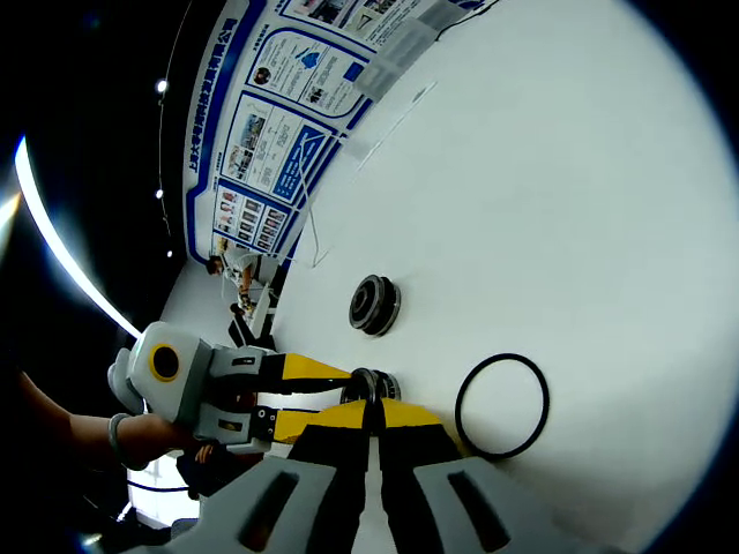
[request] Give me the depth of pixel (225, 332). (in meters) A rough figure will do. Leave out the unit.
[reply] 3.7
[request] So how far away from us is pixel (286, 150) in this picture, in meters? A rough figure will do. Leave out the unit.
[reply] 2.1
[request] Please report the distance between the lens and pixel (305, 331). (in meters) A rough figure will do. Leave out the unit.
[reply] 0.4
[request] So how far is pixel (457, 255) from pixel (225, 332), in meters? A rough figure will do. Leave out the unit.
[reply] 4.6
[request] From the camera's point of view, which is nearer: pixel (266, 204) or pixel (457, 255)?
[reply] pixel (457, 255)
[request] How much distance separates the camera from pixel (198, 209), in meters? A rough figure will do. Leave out the unit.
[reply] 2.8
[request] What's the length of the vector from pixel (266, 204) to pixel (305, 331), in meters? A rough figure will do. Leave out the unit.
[reply] 2.9
